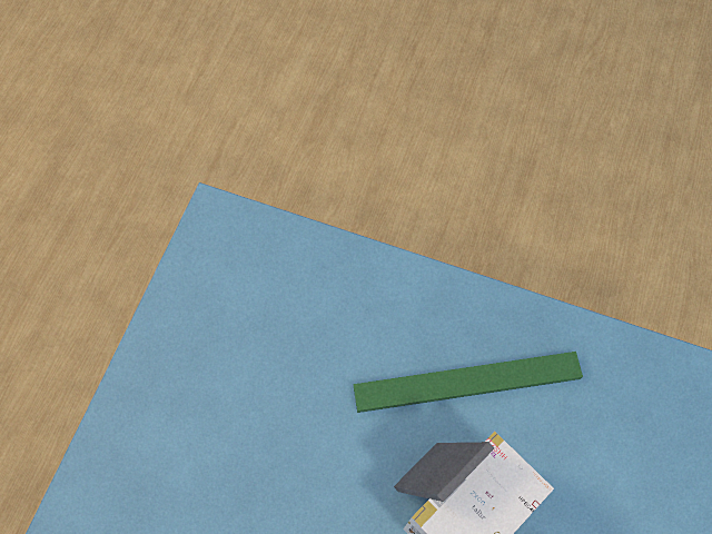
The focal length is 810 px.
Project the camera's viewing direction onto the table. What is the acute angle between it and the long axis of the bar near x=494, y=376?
79 degrees

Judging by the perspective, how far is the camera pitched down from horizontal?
67 degrees

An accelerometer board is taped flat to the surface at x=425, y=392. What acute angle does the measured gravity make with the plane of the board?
90 degrees

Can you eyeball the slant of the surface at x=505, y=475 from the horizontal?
0 degrees

